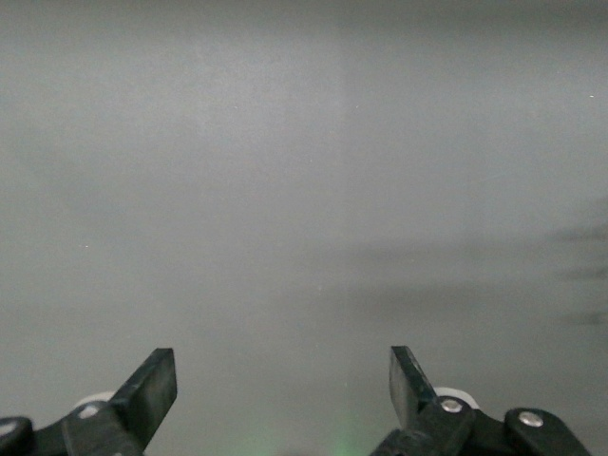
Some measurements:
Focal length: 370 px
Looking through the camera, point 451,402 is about 10 centimetres away.
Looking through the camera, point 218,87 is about 55 centimetres away.
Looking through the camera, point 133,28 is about 53 centimetres away.
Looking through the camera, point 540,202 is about 57 centimetres away.
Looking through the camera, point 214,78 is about 54 centimetres away.
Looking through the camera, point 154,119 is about 56 centimetres away.
